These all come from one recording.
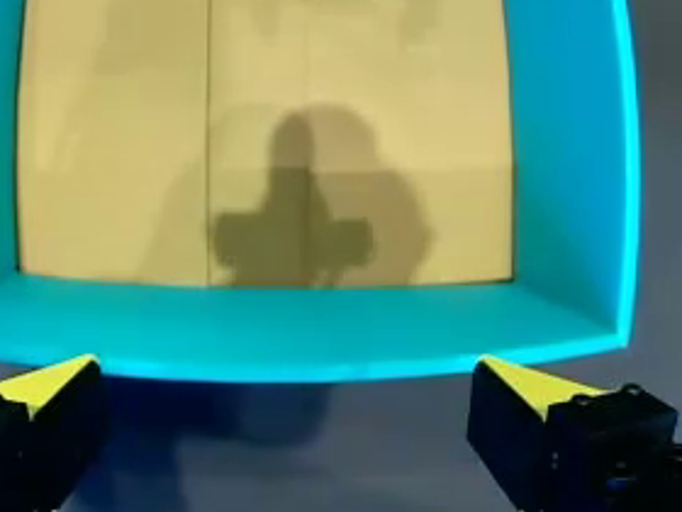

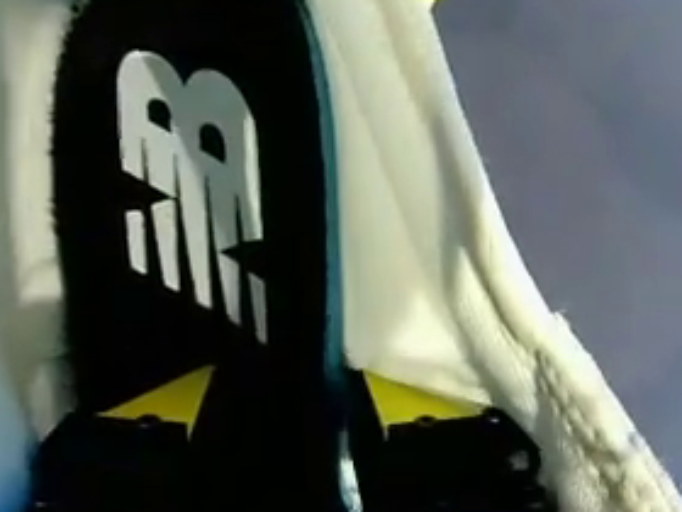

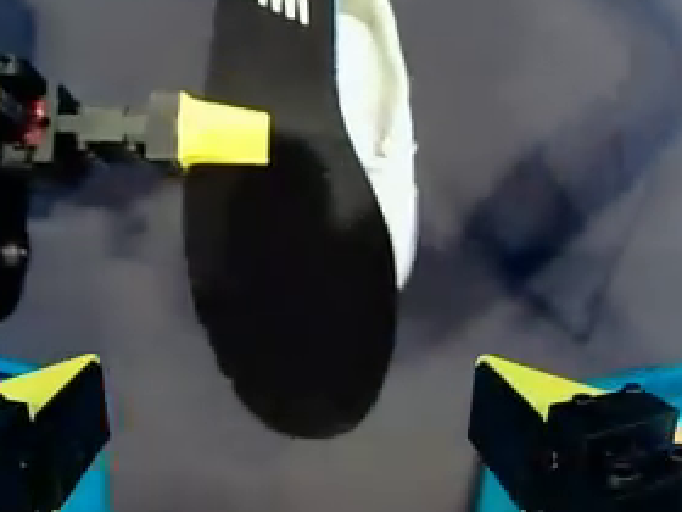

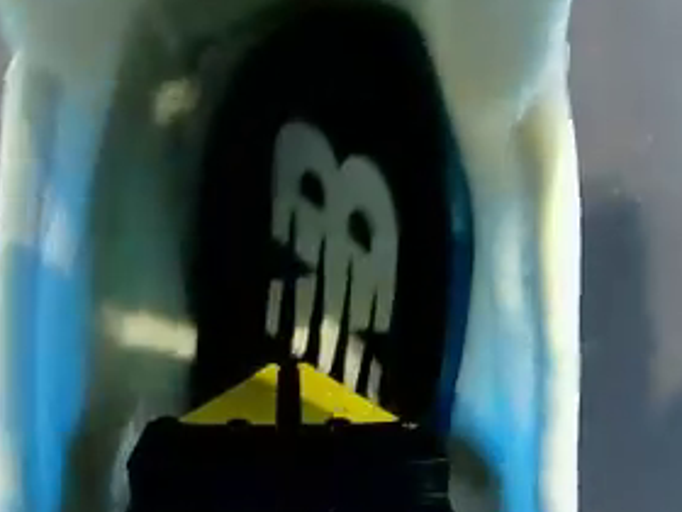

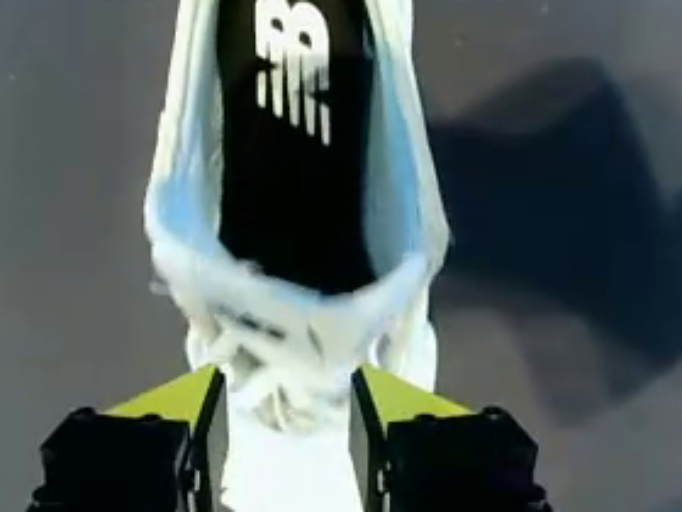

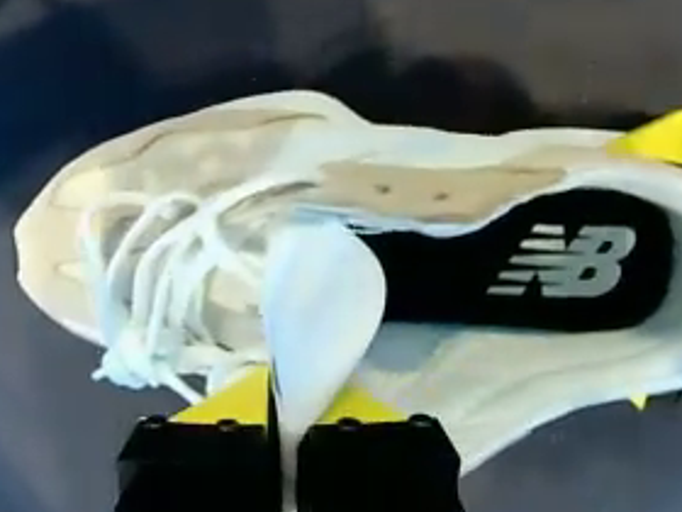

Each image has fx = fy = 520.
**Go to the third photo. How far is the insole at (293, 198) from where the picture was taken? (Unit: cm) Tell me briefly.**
About 21.0 centimeters from the camera.

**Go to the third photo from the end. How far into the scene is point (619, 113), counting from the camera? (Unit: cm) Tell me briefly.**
Point (619, 113) sits about 14.9 centimeters away.

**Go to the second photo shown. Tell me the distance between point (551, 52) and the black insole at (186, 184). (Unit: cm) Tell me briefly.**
That's roughly 13.7 centimeters.

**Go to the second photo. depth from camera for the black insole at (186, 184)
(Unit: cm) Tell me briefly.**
10.0 centimeters or so.

